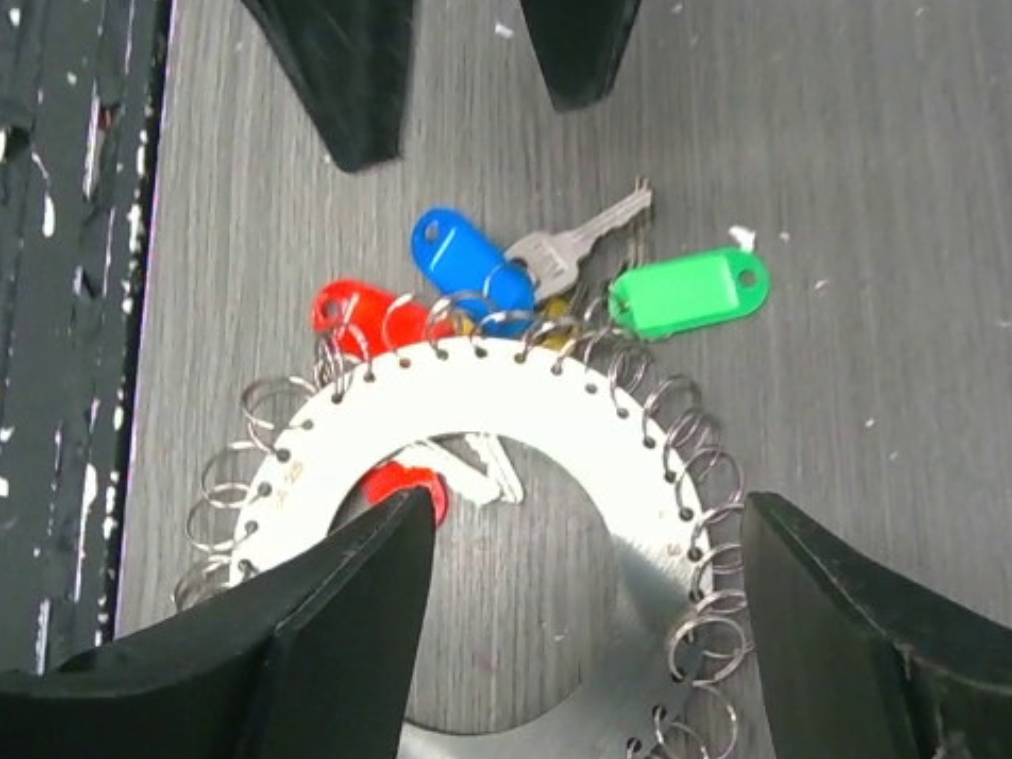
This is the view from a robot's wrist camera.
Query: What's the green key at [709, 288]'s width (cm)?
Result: Around 2 centimetres across.
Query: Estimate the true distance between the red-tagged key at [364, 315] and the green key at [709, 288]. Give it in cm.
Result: Just about 11 centimetres.
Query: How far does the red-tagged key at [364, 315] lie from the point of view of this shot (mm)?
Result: 256 millimetres from the camera.
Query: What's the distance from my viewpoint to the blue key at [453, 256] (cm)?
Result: 25 centimetres.
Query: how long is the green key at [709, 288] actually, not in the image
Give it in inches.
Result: About 2 inches.
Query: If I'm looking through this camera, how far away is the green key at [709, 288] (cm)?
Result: Roughly 25 centimetres from the viewpoint.
